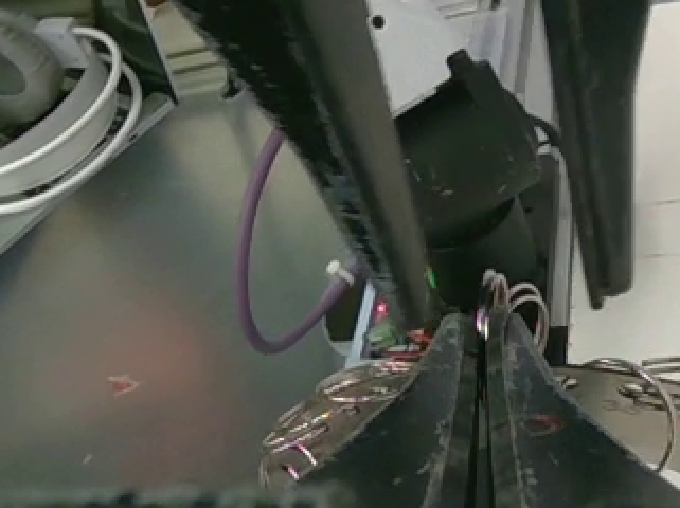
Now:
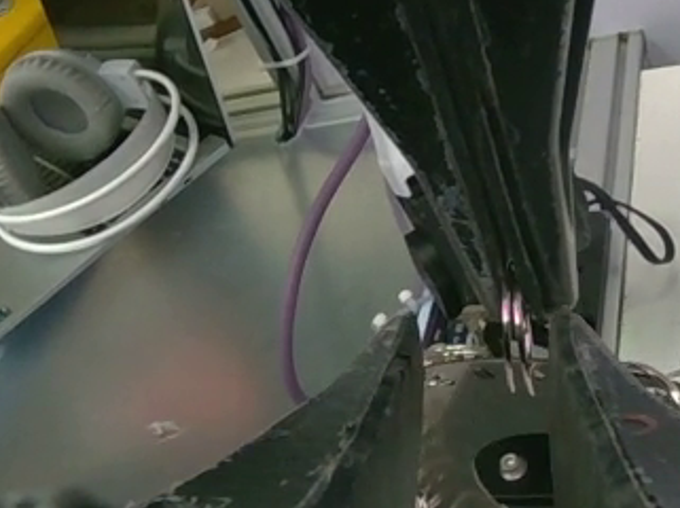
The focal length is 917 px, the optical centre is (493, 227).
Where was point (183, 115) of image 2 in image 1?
[125, 73]
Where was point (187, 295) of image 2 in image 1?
[136, 252]
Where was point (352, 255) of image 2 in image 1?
[299, 202]
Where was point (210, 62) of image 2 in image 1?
[152, 21]
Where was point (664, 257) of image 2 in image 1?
hidden
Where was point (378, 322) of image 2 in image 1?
[332, 269]
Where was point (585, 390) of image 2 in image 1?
on the gripper
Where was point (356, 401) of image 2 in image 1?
on the gripper
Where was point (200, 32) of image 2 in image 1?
out of view
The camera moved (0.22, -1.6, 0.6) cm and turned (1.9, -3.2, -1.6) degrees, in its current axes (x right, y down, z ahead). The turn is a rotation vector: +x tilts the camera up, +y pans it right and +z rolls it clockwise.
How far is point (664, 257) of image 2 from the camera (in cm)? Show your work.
Match in image 1: hidden, so can't triangulate
Estimated depth ≈ 53.5 cm
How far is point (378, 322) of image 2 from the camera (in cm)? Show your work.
Match in image 1: (332, 269)
Lens distortion: small
With the camera's turn undone = (332, 269) rotated by (-1.9, 3.2, 1.6) degrees = (383, 295)
Disparity in y = 295 − 322 = -27 px
Pixels from centre = 295 − 227 = 68 px
Depth = (focal length × move down − pixels from centre × move ahead) ÷ disparity = (917 × (-1.6) − 68 × 0.6) ÷ (-27) = (-1467.2 − 40.8) ÷ (-27) = -1508 ÷ (-27) = 55.9 cm
